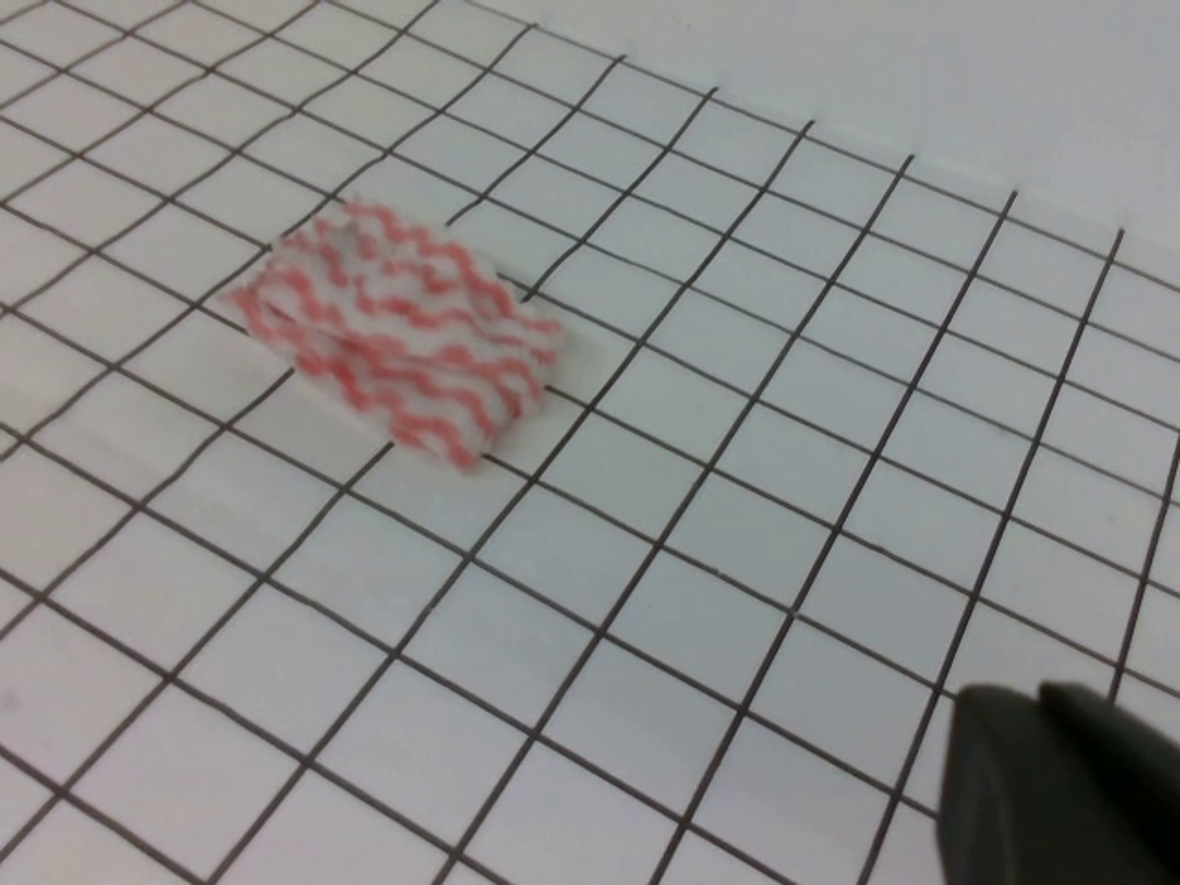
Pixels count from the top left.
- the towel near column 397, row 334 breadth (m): 0.11
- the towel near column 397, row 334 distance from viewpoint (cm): 38
